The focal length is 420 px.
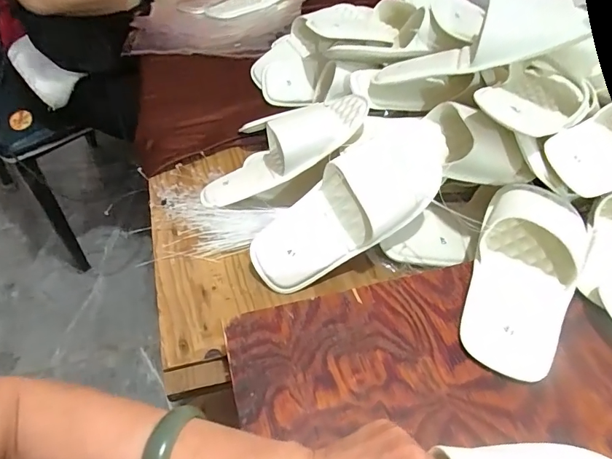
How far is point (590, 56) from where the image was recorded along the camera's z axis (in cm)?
55.3

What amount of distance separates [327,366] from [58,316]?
1.063m

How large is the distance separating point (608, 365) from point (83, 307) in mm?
1177

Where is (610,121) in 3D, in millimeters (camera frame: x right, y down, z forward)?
(373, -133, 511)

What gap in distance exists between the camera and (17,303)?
3.749 feet

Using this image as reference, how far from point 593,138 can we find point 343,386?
1.310 ft

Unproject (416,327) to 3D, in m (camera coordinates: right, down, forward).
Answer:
(0.100, 0.089, 0.377)

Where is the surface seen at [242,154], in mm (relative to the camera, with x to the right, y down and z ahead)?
(-98, -115, 641)

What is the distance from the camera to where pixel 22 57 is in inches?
31.44

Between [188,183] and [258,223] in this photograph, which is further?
[188,183]

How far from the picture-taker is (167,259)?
0.475 meters

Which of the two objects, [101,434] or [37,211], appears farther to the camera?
[37,211]

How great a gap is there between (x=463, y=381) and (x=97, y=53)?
2.917ft

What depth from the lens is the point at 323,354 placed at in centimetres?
35.3

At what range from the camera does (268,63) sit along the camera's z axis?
774 mm

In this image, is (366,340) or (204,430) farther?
(366,340)

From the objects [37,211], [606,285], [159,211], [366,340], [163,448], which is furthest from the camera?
[37,211]

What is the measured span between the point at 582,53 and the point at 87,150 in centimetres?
133.3

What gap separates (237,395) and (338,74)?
45.2cm

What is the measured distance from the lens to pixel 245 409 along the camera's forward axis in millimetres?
321

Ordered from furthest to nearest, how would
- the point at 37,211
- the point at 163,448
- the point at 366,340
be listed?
the point at 37,211, the point at 366,340, the point at 163,448

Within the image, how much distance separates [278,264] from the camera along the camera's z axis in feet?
1.468

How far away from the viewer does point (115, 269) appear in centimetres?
120.5
